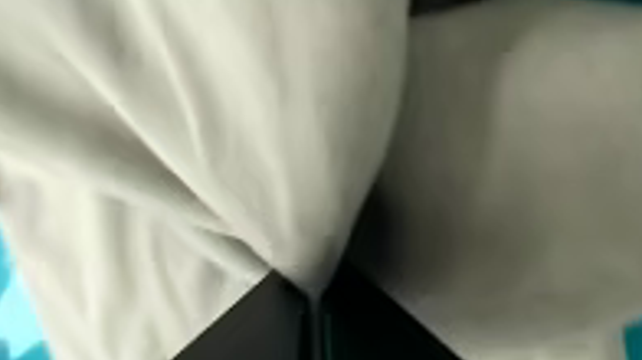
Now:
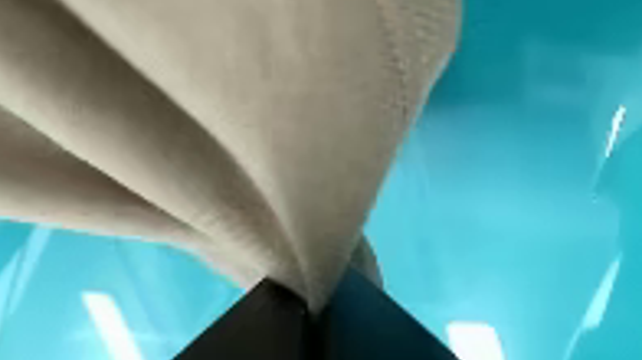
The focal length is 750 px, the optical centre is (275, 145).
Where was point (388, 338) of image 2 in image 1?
on the gripper
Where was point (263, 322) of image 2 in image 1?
on the gripper
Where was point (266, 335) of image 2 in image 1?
on the gripper
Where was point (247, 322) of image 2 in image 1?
on the gripper
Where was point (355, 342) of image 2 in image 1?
on the gripper
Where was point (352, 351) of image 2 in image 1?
on the gripper
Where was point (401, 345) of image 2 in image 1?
on the gripper
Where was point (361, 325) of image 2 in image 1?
on the gripper
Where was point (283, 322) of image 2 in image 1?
on the gripper
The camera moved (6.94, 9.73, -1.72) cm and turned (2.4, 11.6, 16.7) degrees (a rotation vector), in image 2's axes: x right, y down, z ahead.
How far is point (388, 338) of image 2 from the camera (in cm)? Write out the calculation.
Match in image 1: it moves with the camera, so can't triangulate
Depth by eye: about 13.9 cm
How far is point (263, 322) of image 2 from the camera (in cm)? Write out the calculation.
Match in image 1: it moves with the camera, so can't triangulate
Depth by eye: about 14.7 cm
